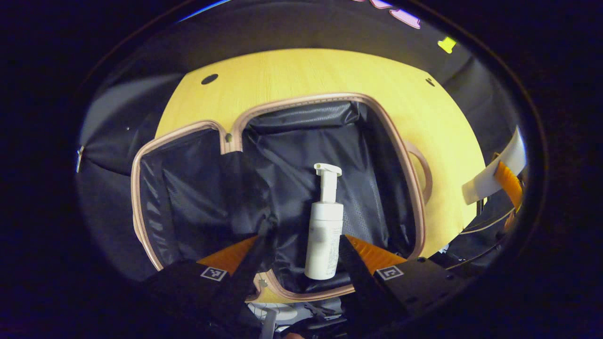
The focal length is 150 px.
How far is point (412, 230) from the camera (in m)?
0.160
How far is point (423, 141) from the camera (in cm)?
27.8
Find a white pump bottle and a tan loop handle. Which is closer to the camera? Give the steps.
White pump bottle: pixel (321, 254), depth: about 16.9 cm
Tan loop handle: pixel (411, 147), depth: about 20.4 cm
Compare the depths: 16.9 < 20.4
Closer: white pump bottle
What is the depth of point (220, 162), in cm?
17.6
